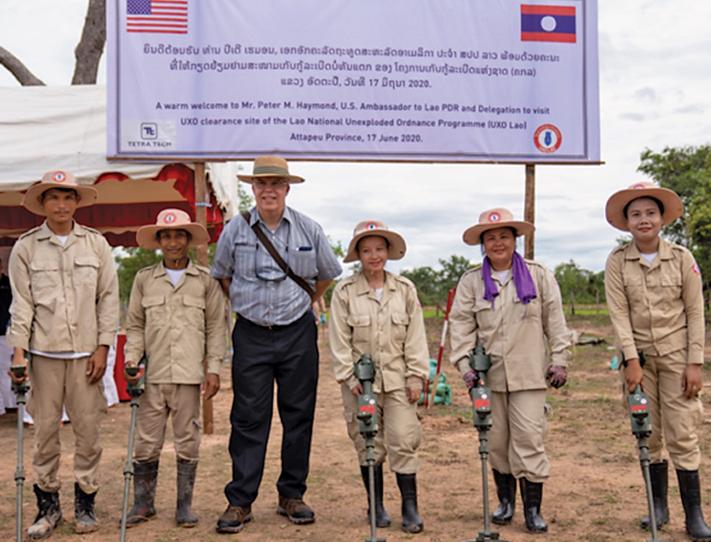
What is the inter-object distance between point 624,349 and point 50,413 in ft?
11.2

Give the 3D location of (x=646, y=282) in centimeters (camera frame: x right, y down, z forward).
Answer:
(171, 7, 445)

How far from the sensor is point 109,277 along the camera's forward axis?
4711mm

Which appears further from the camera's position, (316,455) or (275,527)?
(316,455)

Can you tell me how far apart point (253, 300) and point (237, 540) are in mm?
1418

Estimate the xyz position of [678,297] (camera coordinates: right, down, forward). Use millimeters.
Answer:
(1892, 156, 4446)

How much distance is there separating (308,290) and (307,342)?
0.32 m

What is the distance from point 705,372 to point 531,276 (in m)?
10.8

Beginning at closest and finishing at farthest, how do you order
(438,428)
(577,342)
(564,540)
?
(564,540) → (438,428) → (577,342)

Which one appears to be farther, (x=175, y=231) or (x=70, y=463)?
(x=70, y=463)

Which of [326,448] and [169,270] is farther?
[326,448]

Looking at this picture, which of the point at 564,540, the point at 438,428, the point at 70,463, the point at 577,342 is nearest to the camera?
the point at 564,540

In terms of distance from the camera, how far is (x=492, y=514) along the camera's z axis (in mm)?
4865

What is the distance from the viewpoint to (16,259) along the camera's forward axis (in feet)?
14.8

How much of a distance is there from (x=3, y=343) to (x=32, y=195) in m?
4.57

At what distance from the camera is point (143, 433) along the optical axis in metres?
4.64

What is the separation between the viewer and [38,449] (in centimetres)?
450

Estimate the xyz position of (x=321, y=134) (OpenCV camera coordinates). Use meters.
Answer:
(-0.31, -1.27, 6.93)

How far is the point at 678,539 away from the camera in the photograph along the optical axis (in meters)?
4.33

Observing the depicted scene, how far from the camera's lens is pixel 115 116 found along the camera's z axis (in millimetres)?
6719

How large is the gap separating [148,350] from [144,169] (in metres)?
2.63

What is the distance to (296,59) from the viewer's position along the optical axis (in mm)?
6915

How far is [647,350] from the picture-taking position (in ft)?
14.6
